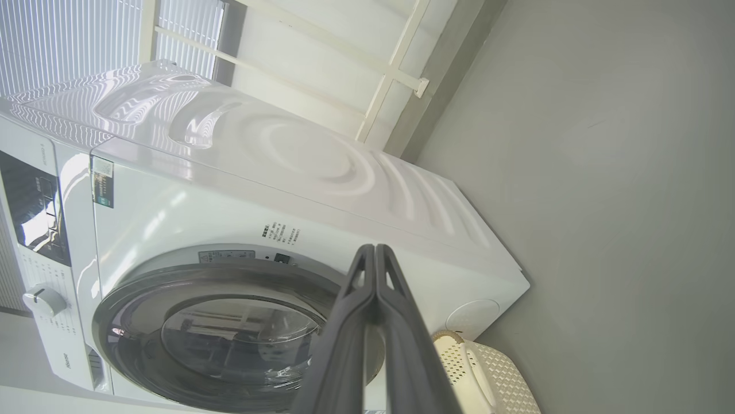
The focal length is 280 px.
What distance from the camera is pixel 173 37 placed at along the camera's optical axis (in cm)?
110.3

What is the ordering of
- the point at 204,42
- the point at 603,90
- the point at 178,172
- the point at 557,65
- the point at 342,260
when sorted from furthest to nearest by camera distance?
1. the point at 204,42
2. the point at 557,65
3. the point at 603,90
4. the point at 342,260
5. the point at 178,172

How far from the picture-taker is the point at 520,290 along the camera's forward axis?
544 millimetres

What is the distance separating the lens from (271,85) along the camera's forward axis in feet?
3.99

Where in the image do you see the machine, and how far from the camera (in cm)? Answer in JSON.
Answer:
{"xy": [287, 173], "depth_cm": 47.5}

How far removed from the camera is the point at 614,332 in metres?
0.40

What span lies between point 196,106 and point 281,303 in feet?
1.36

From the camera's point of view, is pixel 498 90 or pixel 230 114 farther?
pixel 498 90

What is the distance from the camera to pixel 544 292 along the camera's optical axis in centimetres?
53.0

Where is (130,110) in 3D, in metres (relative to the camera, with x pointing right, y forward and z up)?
(-0.355, 0.412, 0.179)

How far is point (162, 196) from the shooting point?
34.8 cm

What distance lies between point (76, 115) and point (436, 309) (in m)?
0.62

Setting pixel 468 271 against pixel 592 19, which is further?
pixel 592 19

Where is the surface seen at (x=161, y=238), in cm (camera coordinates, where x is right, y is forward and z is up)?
(-28.0, 38.1, -1.2)

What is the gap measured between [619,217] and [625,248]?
54 millimetres

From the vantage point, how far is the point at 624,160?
0.46m

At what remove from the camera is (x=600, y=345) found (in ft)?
1.35

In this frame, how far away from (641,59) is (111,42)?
5.819 ft
